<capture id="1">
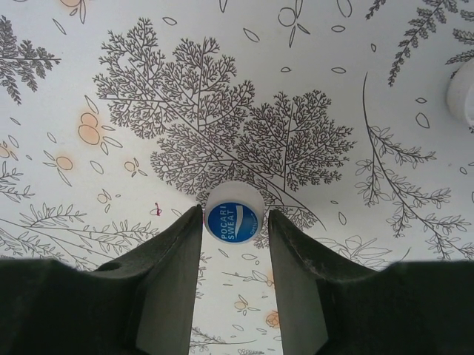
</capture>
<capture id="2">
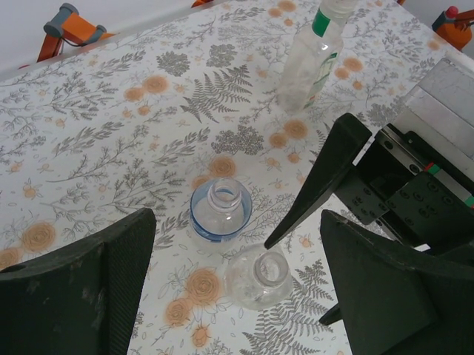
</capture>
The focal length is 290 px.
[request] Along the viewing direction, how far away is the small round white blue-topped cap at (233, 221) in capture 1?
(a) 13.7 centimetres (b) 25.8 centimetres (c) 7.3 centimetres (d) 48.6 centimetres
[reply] a
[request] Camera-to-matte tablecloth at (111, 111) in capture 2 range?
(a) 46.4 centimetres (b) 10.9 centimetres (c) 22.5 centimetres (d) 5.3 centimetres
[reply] a
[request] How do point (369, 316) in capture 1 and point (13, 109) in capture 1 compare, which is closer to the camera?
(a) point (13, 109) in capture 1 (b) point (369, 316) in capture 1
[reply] b
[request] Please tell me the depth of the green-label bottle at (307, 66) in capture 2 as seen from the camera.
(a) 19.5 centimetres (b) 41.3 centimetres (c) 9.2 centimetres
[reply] b
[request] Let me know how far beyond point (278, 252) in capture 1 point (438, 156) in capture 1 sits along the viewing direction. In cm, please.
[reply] 2.1 centimetres
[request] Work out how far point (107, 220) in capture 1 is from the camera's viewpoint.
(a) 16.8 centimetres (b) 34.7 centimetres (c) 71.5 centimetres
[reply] a
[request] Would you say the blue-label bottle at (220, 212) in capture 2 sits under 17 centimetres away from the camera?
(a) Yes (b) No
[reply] b
